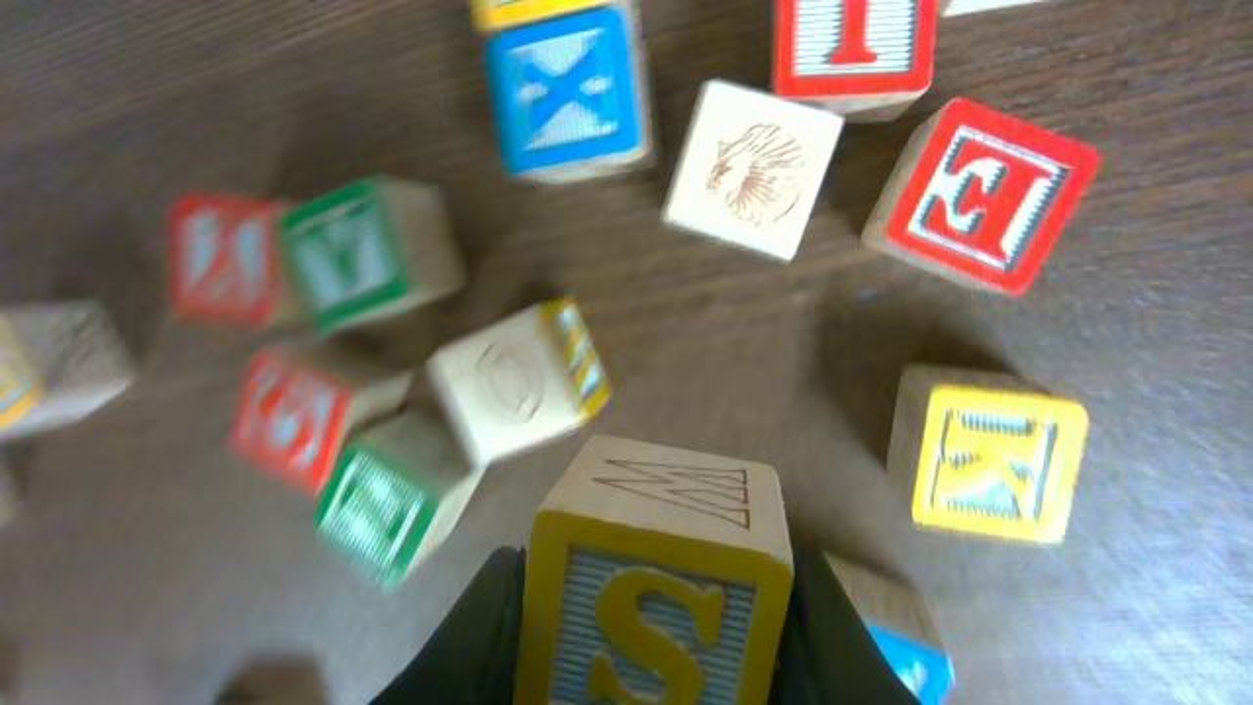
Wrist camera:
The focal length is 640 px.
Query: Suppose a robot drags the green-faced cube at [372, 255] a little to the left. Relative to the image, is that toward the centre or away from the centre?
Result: Away from the centre
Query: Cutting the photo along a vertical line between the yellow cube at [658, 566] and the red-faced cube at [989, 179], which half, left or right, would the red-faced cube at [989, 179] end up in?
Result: Right
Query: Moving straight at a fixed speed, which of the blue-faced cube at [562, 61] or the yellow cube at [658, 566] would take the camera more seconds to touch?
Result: The blue-faced cube
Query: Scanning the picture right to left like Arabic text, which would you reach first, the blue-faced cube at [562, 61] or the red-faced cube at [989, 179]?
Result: The red-faced cube
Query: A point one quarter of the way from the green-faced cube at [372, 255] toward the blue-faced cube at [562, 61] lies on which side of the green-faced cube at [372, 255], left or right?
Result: Right
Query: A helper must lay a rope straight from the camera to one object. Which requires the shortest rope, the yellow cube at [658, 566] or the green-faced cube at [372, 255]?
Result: The yellow cube
